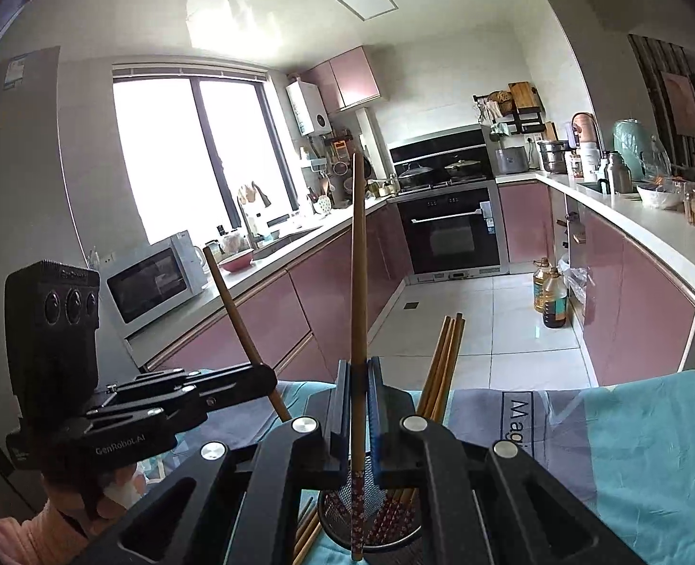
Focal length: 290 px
Which of these two is further from the camera: the spot at [541, 357], the others at [443, 367]?
It would be the spot at [541, 357].

Estimate the camera's range to the spot at [275, 107]. No need to be exact.
Estimated at 213 cm.

Camera distance of the spot at [164, 416]? No need to be exact.
Around 9 cm.

What's the camera depth reading for the spot at [386, 189]? No need to be exact.
Depth: 259 cm.

